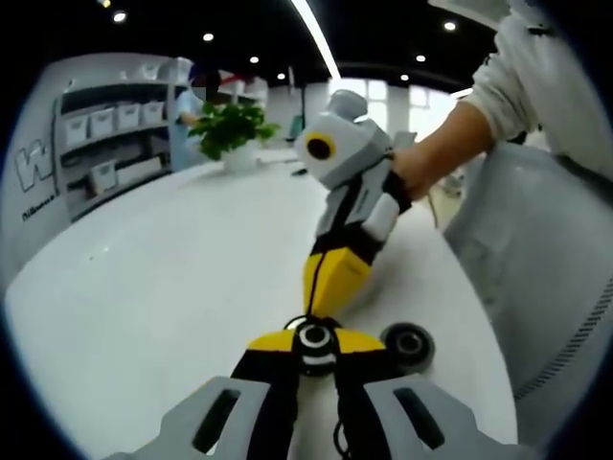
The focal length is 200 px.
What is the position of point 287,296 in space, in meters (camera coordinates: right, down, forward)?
(-0.022, 0.056, 0.180)

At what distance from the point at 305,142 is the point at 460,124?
20.6 centimetres

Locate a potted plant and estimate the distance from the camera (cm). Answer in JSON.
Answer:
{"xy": [231, 129], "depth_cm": 62.7}

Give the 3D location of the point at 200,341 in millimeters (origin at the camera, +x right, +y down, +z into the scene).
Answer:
(-88, 84, 128)

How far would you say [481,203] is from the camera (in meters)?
0.230

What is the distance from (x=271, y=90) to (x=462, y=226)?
5.760 meters

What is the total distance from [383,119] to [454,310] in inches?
211.88

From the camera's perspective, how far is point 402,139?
2.977 feet

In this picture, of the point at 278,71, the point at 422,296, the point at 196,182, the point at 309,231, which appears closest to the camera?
the point at 422,296

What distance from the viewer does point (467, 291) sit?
0.168 meters

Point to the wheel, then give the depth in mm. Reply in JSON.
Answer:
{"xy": [315, 335], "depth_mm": 123}

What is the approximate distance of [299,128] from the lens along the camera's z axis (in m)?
1.881

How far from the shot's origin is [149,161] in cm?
176.0

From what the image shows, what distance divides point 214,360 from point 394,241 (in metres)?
0.251

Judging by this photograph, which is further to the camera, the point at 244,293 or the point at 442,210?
the point at 442,210

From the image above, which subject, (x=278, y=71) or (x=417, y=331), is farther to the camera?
(x=278, y=71)

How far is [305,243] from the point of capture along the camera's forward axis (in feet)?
0.858

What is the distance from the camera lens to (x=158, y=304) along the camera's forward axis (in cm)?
15.5

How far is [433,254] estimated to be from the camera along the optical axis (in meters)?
0.235
